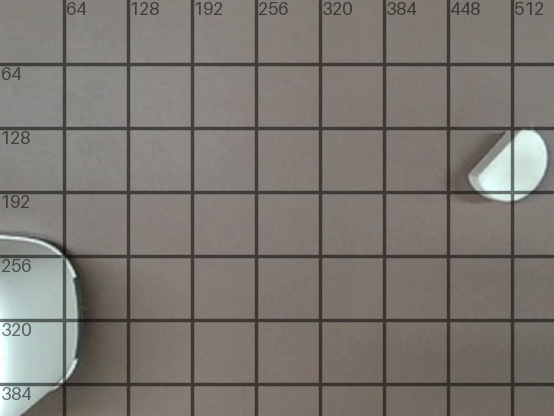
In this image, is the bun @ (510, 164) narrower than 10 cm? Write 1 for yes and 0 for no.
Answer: 1
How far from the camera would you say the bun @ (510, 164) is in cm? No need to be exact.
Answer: 60 cm
